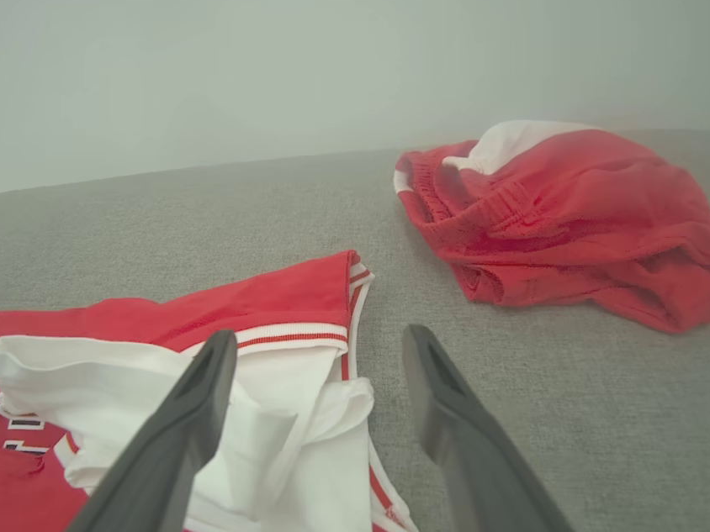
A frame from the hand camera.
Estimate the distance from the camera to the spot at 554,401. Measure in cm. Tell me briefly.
Estimated at 18.8 cm.
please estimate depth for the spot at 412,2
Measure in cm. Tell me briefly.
Looks like 54.4 cm.
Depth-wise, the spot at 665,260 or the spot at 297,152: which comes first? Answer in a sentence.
The nearer one is the spot at 665,260.
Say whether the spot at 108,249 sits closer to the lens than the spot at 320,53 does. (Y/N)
Y
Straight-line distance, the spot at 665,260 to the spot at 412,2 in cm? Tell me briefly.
Roughly 46.8 cm.
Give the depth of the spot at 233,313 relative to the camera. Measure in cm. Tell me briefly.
About 20.9 cm.
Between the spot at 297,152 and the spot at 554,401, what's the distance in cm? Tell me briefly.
About 55.6 cm, straight-line.
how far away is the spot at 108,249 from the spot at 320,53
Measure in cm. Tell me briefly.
40.3 cm
